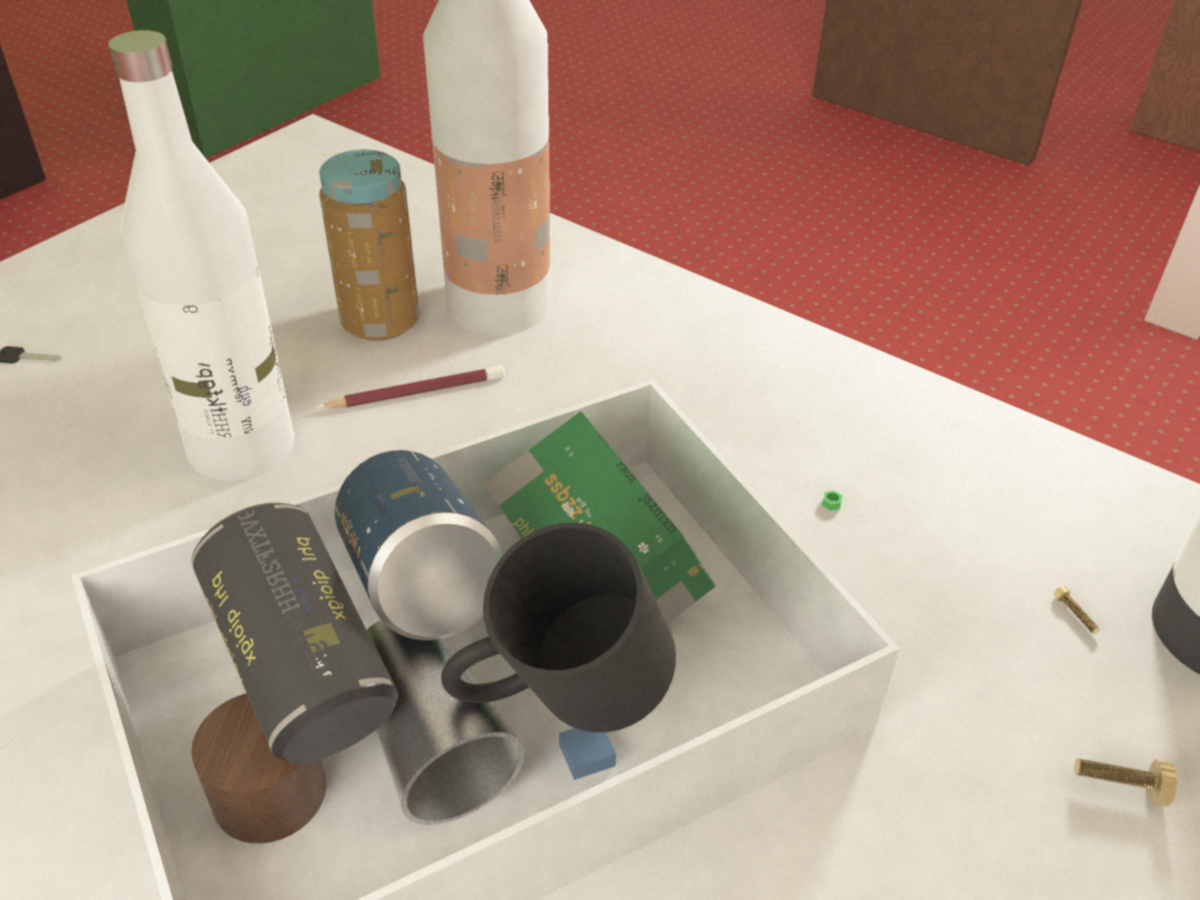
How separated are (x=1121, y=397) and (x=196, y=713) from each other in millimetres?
1672

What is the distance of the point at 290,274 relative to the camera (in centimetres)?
100.7

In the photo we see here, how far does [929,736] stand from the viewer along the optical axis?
2.190 feet

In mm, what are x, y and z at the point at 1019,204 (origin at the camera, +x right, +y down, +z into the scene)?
(860, -503, 2367)

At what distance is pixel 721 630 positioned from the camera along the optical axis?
719 millimetres

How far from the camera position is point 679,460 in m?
0.781

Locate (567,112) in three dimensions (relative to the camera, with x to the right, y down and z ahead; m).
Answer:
(-0.074, -0.771, 2.638)

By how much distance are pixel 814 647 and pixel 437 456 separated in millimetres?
260

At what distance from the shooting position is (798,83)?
2772 millimetres

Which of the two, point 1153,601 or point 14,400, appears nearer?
point 1153,601

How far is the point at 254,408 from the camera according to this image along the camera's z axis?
0.784m

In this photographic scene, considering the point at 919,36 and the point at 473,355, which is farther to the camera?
the point at 919,36

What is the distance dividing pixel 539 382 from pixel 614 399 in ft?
0.461

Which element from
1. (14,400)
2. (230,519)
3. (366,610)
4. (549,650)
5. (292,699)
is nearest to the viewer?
(292,699)

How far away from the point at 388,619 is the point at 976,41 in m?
2.222

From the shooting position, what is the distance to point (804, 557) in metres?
0.672

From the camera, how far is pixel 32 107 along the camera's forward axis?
261.1cm
